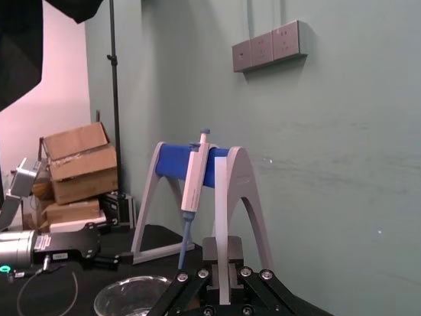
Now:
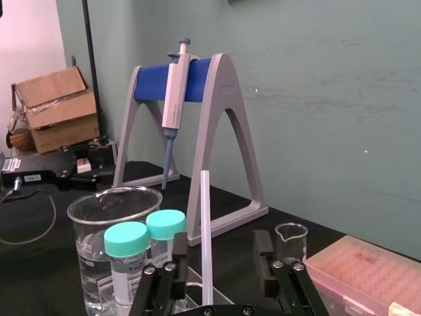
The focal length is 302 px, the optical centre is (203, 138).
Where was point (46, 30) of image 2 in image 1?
[76, 86]
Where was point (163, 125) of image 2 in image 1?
[183, 207]
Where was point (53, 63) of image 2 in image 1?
[79, 115]
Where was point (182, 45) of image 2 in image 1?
[203, 135]
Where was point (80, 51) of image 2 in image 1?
[105, 106]
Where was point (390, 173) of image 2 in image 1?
[406, 257]
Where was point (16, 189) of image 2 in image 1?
[45, 268]
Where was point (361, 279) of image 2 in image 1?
out of view
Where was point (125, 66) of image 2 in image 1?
[146, 125]
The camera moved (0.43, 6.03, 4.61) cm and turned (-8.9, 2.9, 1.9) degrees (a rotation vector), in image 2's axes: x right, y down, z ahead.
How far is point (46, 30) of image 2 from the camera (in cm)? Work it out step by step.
Same point in image 1: (76, 86)
Lens distortion: small
Corrected for the turn = (76, 86) rotated by (8.9, -2.9, -1.9) degrees = (49, 39)
Disparity in y = 39 − 30 = 9 px, too small to triangulate
Depth ≈ 236.5 cm
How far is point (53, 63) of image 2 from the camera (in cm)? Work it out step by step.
Same point in image 1: (79, 115)
Lens distortion: small
Corrected for the turn = (79, 115) rotated by (8.9, -2.9, -1.9) degrees = (56, 70)
Disparity in y = 70 − 63 = 7 px, too small to triangulate
Depth ≈ 242.8 cm
